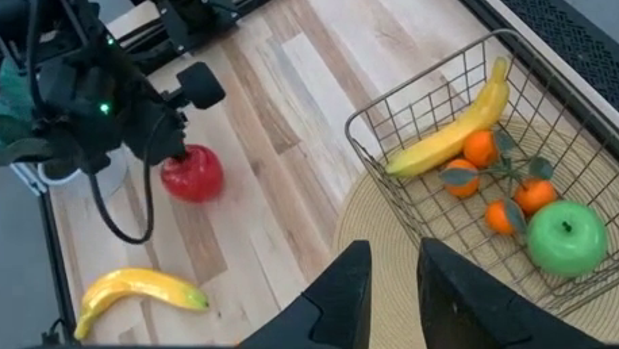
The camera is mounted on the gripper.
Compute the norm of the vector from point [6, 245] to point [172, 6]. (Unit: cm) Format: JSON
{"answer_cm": 166.7}

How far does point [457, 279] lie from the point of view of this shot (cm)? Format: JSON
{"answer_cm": 7.7}

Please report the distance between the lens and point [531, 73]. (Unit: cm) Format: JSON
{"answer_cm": 57.7}

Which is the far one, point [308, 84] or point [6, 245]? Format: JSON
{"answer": "point [6, 245]"}

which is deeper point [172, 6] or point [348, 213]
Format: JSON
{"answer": "point [172, 6]"}

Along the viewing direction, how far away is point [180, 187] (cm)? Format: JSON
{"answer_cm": 60.6}

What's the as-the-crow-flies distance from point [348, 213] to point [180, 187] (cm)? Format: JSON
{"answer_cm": 22.9}

